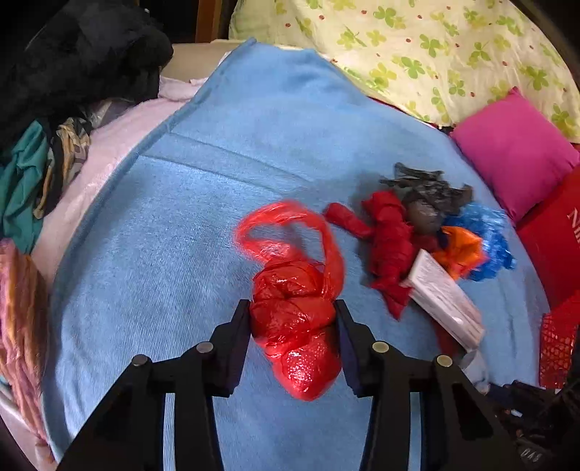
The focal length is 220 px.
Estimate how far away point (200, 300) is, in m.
0.14
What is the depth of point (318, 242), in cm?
18.7
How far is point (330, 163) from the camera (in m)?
0.25
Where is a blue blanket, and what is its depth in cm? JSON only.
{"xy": [203, 203], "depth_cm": 18.6}
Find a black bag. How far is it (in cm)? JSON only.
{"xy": [428, 196], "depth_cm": 17.5}
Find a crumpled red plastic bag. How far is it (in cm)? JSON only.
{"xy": [295, 312], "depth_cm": 10.2}
